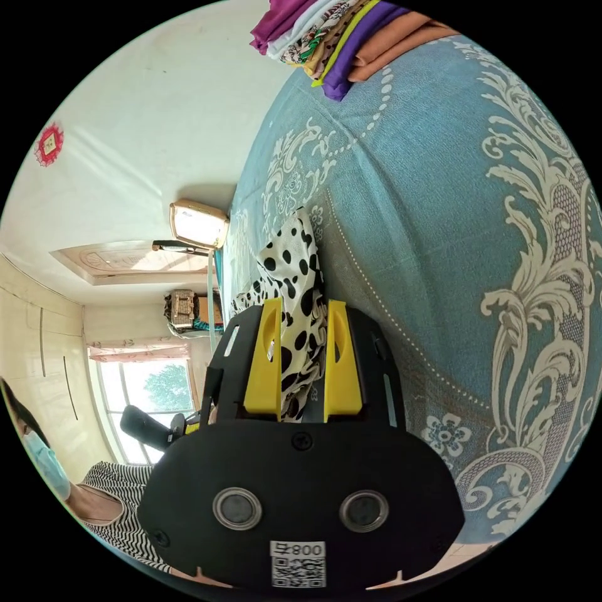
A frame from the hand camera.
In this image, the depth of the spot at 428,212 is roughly 9.2 centimetres.
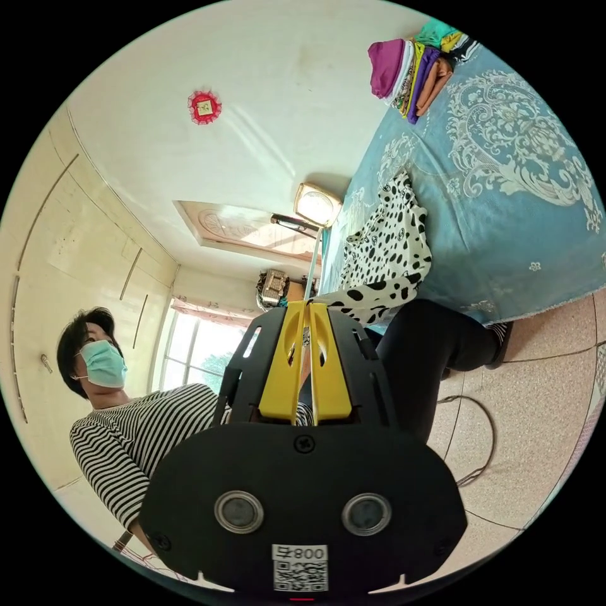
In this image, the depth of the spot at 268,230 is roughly 200.2 centimetres.
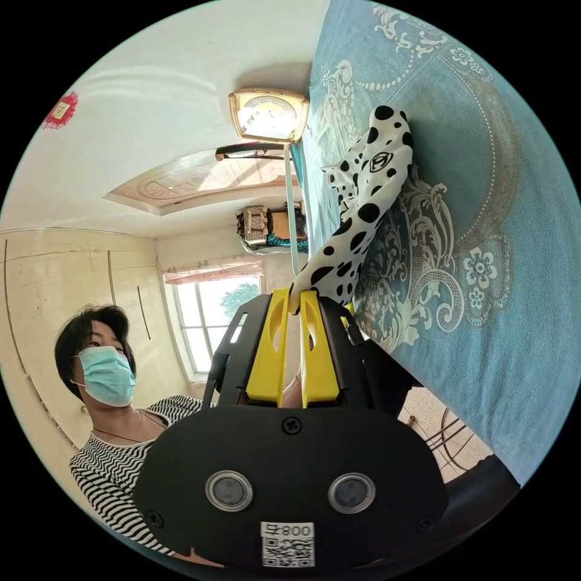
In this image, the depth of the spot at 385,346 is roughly 26.4 centimetres.
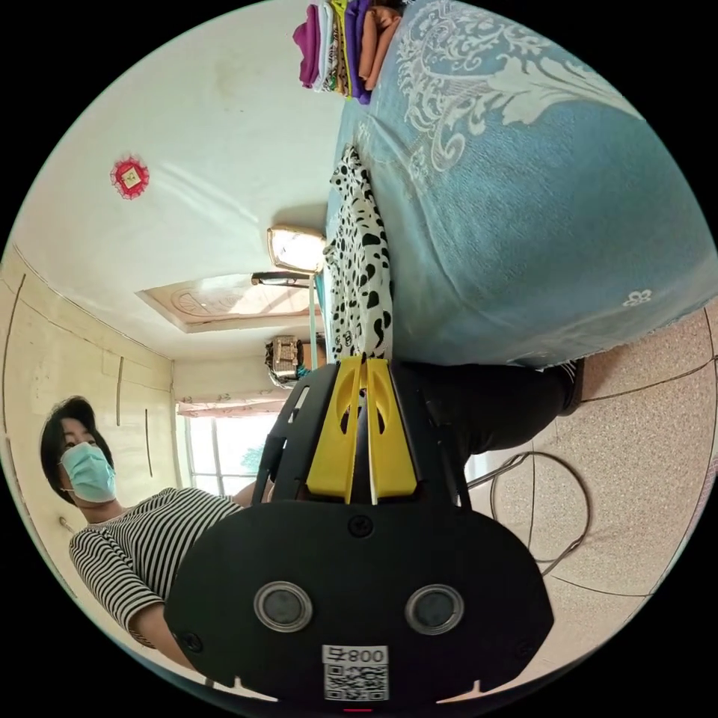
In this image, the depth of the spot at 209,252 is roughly 111.2 centimetres.
